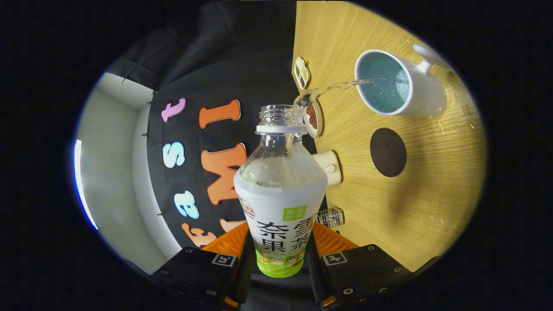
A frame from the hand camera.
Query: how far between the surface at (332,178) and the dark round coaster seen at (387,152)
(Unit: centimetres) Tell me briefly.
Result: Around 23.4 centimetres.
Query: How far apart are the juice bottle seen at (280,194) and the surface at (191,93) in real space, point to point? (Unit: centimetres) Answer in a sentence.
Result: The distance is about 118.2 centimetres.
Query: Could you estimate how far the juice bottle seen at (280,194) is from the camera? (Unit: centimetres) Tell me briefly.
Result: Roughly 6.9 centimetres.
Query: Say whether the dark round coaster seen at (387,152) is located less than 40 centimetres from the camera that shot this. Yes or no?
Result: Yes
